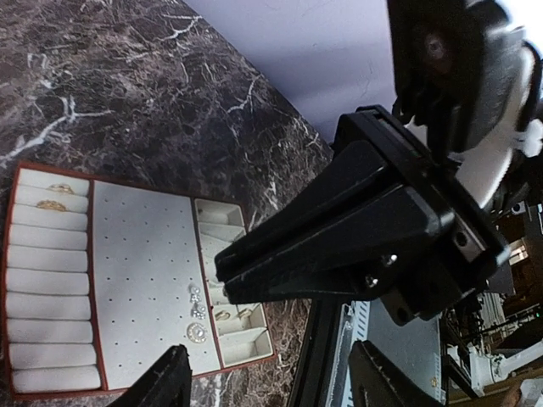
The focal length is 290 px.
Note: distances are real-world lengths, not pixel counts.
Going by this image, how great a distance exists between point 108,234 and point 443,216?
7.81 inches

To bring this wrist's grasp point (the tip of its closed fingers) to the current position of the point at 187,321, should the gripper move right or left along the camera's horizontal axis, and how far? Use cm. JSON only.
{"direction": "left", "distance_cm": 5.8}

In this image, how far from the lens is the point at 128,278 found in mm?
182

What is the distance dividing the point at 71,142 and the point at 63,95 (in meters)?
0.06

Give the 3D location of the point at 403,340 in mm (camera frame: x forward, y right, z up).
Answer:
(460, 259, -252)

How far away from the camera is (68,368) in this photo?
12.7 cm

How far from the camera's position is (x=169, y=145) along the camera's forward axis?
0.29 meters

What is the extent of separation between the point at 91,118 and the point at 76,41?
0.398ft

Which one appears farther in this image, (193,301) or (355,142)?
(193,301)

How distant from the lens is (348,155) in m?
0.12

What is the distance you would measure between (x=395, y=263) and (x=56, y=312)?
0.611ft

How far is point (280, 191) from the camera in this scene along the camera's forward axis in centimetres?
39.5

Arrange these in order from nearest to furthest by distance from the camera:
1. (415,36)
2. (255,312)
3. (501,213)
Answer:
(415,36)
(501,213)
(255,312)

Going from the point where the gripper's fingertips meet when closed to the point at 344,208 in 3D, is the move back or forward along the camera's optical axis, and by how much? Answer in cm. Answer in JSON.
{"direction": "forward", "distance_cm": 1.8}

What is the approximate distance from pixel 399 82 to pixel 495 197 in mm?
97

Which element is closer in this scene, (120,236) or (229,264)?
(229,264)

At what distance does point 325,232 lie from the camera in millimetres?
101

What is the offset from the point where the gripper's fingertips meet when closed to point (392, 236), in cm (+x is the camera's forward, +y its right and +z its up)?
(0.0, 4.1, 4.3)

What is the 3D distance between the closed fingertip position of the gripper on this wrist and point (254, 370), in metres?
0.18

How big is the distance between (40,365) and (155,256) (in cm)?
11.5

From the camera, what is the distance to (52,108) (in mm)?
207

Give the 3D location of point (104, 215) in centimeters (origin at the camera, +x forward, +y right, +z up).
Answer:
(18.8, -11.5, -0.8)

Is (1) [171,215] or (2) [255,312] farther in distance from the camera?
(2) [255,312]

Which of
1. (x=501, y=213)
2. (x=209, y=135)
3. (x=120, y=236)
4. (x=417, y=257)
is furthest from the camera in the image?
(x=209, y=135)

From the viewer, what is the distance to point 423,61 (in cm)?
6.4

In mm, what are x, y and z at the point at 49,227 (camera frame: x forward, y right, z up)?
(157, -143, -15)

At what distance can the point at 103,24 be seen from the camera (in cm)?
29.4
